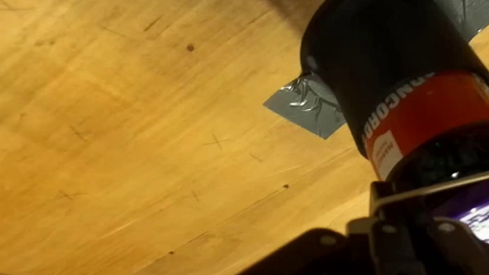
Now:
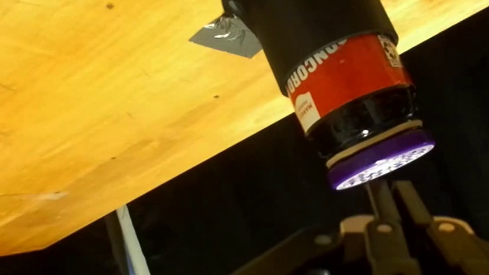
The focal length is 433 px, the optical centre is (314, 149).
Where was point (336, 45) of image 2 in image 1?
[423, 78]
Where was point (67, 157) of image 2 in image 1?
[125, 241]
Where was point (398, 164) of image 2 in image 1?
out of view
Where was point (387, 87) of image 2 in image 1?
[483, 120]
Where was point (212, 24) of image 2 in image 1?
[289, 86]
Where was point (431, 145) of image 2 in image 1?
out of view
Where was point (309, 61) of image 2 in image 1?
[391, 97]
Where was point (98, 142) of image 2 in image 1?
[159, 226]
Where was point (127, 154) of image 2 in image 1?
[186, 249]
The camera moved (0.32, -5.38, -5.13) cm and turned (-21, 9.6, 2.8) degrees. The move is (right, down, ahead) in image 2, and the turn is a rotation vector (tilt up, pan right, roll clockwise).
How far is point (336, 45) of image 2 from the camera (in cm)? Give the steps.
Match in image 1: (423, 78)
Lens distortion: small
With the camera's turn undone = (423, 78) rotated by (21, -9.6, -2.8) degrees = (349, -104)
Disparity in y = -104 - 45 = -149 px
Pixels from centre = -104 - 149 = -253 px
Depth = (focal length * move down - pixels from centre * move ahead) / disparity = (433 * (-5.38) - (-253) * (-5.13)) / (-149) = (-2329.54 - 1297.89) / (-149) = -3627.43 / (-149) = 24.3 cm
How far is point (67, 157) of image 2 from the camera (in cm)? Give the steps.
Match in image 1: (125, 241)
Lens distortion: small
With the camera's turn undone = (125, 241) rotated by (21, -9.6, -2.8) degrees = (35, 93)
Disparity in y = 93 - 157 = -64 px
Pixels from centre = 93 - 149 = -56 px
Depth = (focal length * move down - pixels from centre * move ahead) / disparity = (433 * (-5.38) - (-56) * (-5.13)) / (-64) = (-2329.54 - 287.28) / (-64) = -2616.82 / (-64) = 40.9 cm
